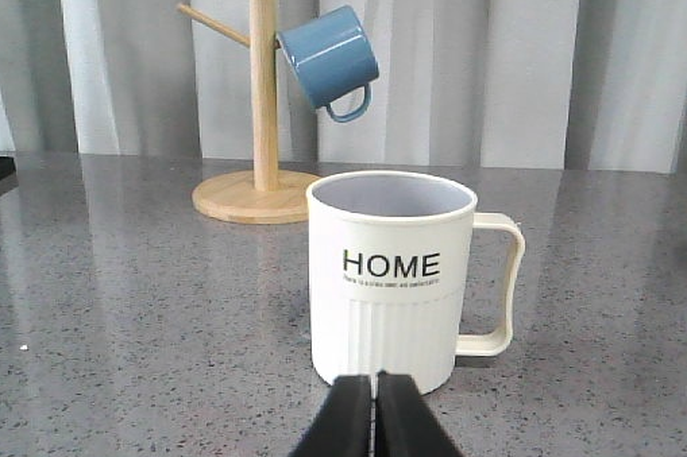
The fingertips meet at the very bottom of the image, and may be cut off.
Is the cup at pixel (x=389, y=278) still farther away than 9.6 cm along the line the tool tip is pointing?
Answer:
yes
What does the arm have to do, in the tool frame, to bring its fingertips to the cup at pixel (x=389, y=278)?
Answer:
right 0.4 cm, down 4.1 cm, forward 17.9 cm
